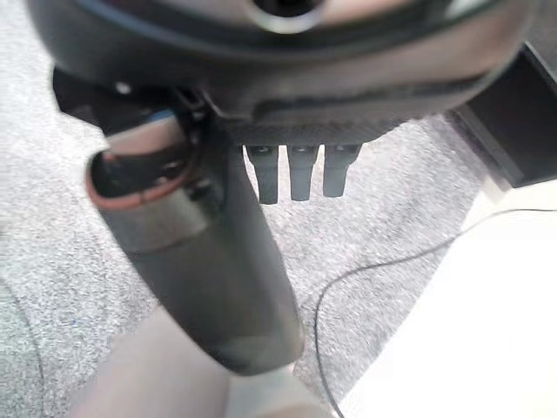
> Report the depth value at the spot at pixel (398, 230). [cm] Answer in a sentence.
The camera sees the spot at pixel (398, 230) at a depth of 57.4 cm.
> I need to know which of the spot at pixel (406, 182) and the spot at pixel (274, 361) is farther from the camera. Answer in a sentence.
Of the spot at pixel (406, 182) and the spot at pixel (274, 361), the one farther from the camera is the spot at pixel (406, 182).
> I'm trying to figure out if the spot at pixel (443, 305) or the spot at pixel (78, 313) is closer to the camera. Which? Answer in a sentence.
Of the spot at pixel (443, 305) and the spot at pixel (78, 313), the one in front from the camera's view is the spot at pixel (78, 313).
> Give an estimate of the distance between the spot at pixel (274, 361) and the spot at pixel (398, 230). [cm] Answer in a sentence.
The real-world distance between the spot at pixel (274, 361) and the spot at pixel (398, 230) is approximately 53.1 cm.
